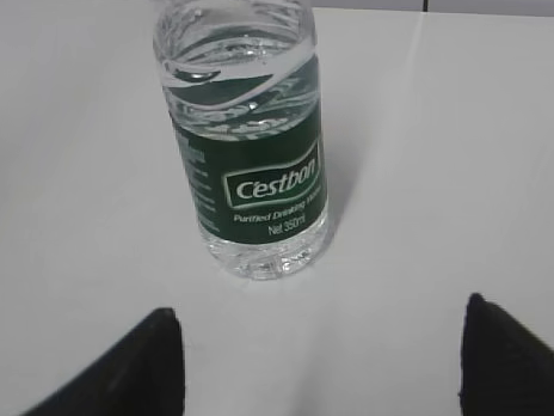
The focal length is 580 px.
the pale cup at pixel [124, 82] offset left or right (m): Pale cup not found
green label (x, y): [266, 188]
